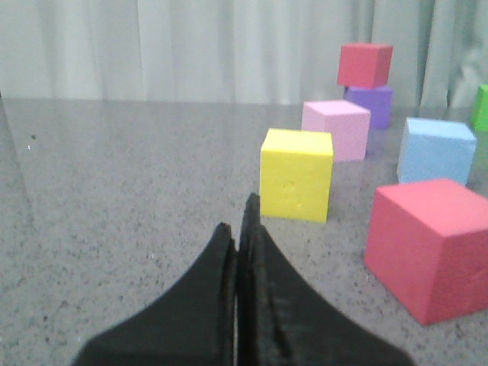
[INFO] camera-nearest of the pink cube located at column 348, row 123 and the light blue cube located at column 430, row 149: the light blue cube
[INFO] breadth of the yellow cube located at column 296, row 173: 2.3 inches
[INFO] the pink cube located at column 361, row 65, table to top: 4.8 inches
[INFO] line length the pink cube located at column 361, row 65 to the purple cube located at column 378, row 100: 2.4 inches
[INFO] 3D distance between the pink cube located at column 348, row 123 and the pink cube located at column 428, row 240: 10.0 inches
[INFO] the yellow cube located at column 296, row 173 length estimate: 3.3 inches
